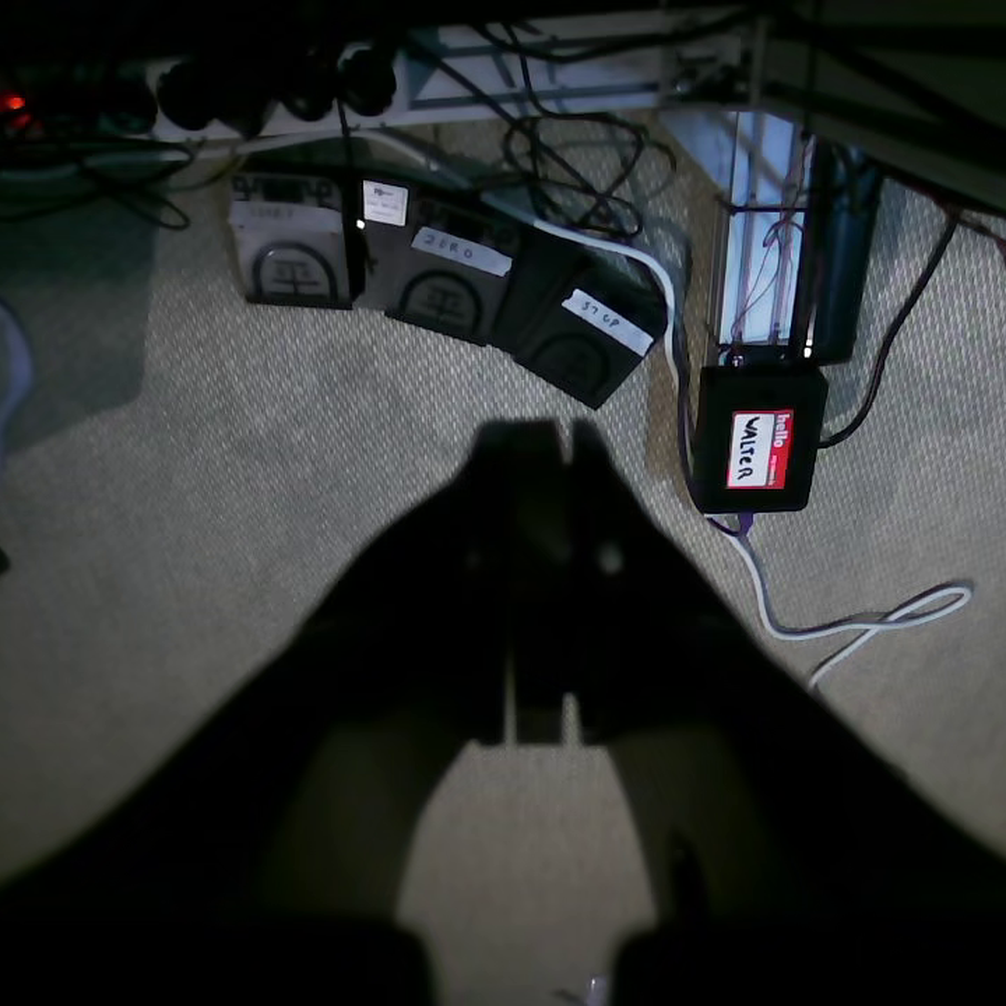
From the image, the width of the labelled black box is estimated at 9 centimeters.
